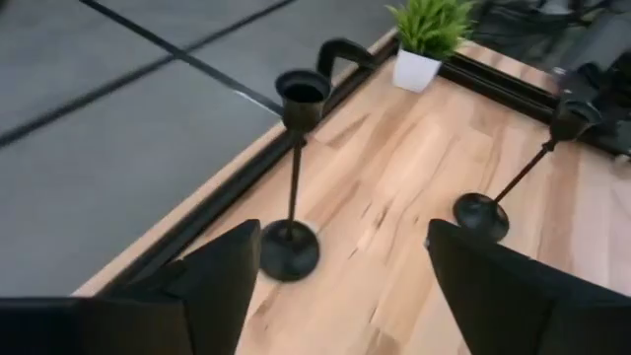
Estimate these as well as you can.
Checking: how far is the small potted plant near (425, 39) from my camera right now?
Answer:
~498 millimetres
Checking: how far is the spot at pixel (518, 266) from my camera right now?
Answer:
~70 millimetres
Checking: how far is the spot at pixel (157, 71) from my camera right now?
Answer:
~1896 millimetres
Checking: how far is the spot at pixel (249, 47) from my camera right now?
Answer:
~2248 millimetres
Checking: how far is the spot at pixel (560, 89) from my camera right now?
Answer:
~607 millimetres
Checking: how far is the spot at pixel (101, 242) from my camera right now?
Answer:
~1175 millimetres
